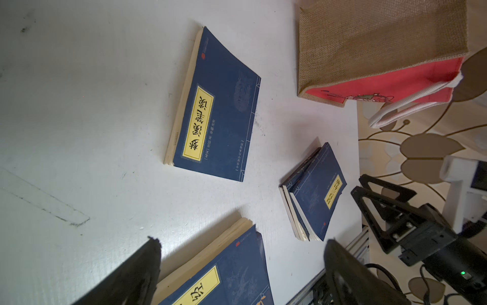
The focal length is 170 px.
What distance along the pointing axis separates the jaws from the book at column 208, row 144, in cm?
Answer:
16.1
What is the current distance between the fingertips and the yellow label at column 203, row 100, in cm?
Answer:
19.5
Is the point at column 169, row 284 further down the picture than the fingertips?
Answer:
yes
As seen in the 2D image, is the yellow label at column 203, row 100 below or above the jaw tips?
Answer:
above
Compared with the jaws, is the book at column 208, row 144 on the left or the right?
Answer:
left
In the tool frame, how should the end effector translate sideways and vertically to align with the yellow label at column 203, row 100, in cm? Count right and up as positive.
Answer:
-5.5, 4.1
